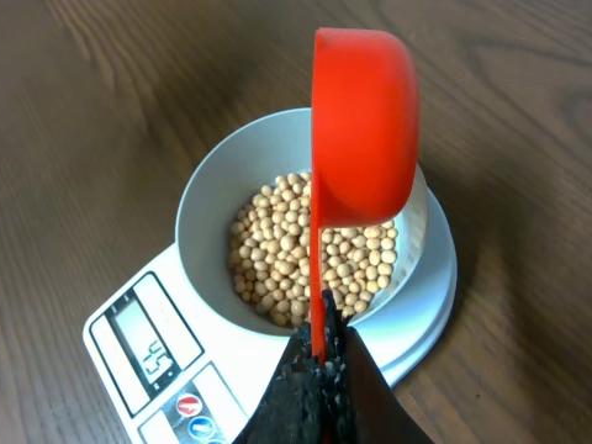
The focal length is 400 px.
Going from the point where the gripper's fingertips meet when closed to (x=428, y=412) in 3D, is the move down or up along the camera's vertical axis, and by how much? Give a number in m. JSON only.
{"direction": "down", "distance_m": 0.068}

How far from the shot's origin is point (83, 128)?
0.364 metres

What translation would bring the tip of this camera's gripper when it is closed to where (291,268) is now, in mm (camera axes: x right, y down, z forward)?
(-6, -10, 115)

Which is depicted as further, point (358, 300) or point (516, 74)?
point (516, 74)

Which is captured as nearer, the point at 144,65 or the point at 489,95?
the point at 489,95

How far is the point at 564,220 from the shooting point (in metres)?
0.241

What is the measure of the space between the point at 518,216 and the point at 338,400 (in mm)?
228

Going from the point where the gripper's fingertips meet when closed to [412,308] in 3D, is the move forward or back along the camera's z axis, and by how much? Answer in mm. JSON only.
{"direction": "forward", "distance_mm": 105}

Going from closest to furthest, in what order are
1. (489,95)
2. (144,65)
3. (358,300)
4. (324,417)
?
(324,417) < (358,300) < (489,95) < (144,65)

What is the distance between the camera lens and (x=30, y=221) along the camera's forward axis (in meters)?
0.328

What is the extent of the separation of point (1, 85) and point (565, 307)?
0.529 meters

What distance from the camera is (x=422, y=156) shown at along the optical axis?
282 millimetres

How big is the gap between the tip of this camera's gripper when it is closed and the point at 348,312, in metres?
0.107

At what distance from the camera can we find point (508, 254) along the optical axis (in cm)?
23.8

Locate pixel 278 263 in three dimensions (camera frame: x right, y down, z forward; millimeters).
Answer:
(-9, 22, 211)

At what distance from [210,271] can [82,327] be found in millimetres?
135

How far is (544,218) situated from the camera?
244mm

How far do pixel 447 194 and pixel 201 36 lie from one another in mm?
281

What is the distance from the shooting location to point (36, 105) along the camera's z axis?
393 millimetres

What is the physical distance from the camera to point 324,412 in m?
0.065

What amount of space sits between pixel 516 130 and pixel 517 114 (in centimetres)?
1.5

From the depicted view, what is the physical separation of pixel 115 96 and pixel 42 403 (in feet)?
0.850

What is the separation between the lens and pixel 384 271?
20.4cm

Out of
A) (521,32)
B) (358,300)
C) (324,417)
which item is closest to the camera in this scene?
(324,417)

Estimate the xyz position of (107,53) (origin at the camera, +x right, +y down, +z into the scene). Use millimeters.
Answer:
(-189, -170, 408)

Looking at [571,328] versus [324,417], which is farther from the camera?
[571,328]

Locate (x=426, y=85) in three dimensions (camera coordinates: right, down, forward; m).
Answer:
(0.103, -0.107, 0.309)
